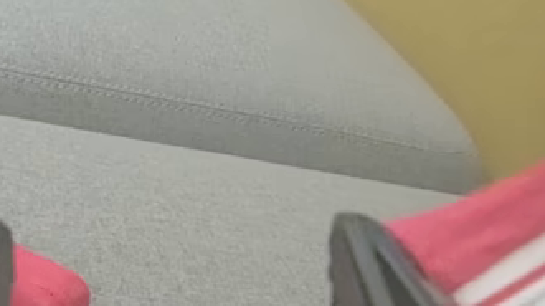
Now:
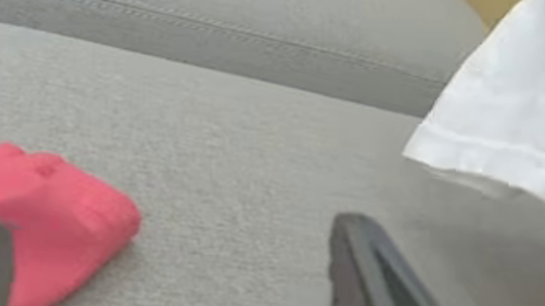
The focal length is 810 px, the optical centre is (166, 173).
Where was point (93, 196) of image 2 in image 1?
[44, 274]
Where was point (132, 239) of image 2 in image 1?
out of view
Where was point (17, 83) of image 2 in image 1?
out of view
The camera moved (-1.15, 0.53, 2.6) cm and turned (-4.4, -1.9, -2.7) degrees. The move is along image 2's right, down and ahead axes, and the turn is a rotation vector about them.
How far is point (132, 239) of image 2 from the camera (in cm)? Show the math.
Same point in image 1: out of view, so can't triangulate
Estimated depth ≈ 28.8 cm
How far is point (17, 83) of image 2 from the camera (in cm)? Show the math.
Same point in image 1: out of view, so can't triangulate
Estimated depth ≈ 36.8 cm
